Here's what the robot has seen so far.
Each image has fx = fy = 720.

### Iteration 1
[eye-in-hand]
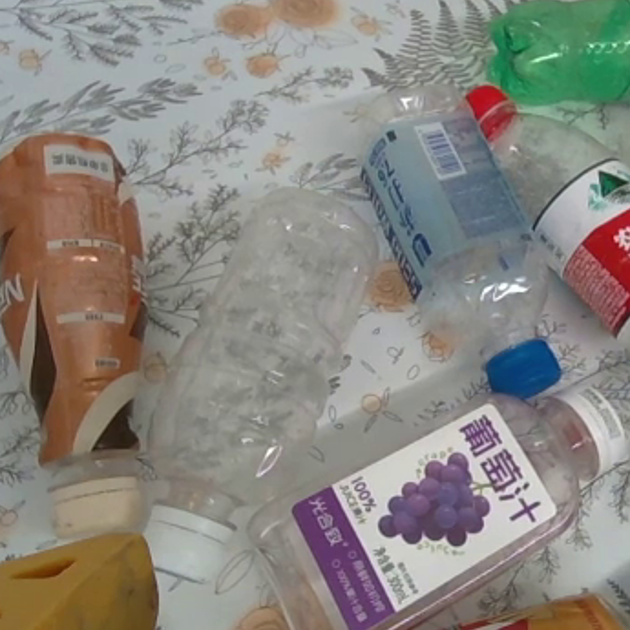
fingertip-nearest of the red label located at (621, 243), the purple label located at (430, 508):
the purple label

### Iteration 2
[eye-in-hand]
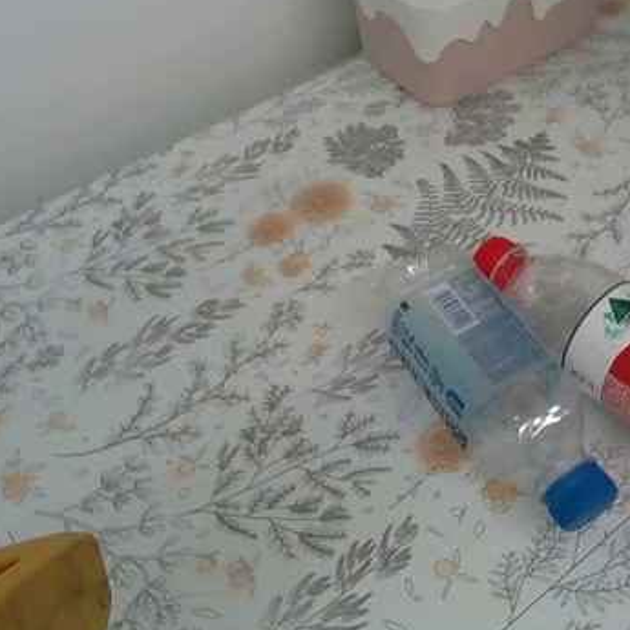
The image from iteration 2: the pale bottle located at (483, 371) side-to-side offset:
right: 1.0 inches
